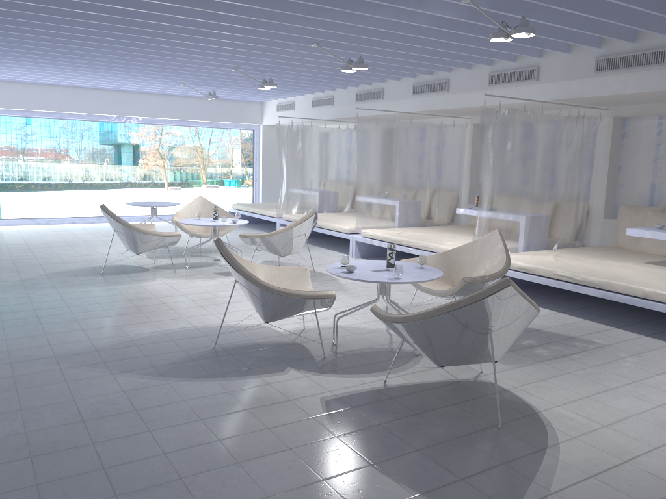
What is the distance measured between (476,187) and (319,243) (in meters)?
2.55

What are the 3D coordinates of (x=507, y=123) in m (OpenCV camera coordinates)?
(1.77, -1.28, 5.84)

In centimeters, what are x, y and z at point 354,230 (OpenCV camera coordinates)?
(29, -25, 788)

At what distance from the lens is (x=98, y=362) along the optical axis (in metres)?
3.60

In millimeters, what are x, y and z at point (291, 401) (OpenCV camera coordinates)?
(-223, 820, 3113)

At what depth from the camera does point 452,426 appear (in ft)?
9.41

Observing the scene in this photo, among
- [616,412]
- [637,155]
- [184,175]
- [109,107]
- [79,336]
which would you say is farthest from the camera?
[184,175]

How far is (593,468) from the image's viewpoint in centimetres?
250

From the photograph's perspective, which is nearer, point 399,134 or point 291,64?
point 291,64

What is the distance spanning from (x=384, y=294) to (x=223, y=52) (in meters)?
3.86

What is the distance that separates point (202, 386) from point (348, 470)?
3.84ft

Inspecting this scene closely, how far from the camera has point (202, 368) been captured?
3554 mm

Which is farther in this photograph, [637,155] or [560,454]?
[637,155]

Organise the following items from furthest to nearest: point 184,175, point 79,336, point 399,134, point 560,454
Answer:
point 184,175, point 399,134, point 79,336, point 560,454

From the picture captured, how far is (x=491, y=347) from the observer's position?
2.93m

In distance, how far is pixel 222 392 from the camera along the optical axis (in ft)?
10.5

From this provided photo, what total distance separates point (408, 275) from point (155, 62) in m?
5.25

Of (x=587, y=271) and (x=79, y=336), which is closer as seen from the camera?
(x=79, y=336)

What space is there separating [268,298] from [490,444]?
1.59 m

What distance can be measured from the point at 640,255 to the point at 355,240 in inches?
133

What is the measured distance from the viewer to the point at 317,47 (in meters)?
6.00

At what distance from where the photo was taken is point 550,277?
16.8 ft

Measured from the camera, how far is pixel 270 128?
12312 millimetres
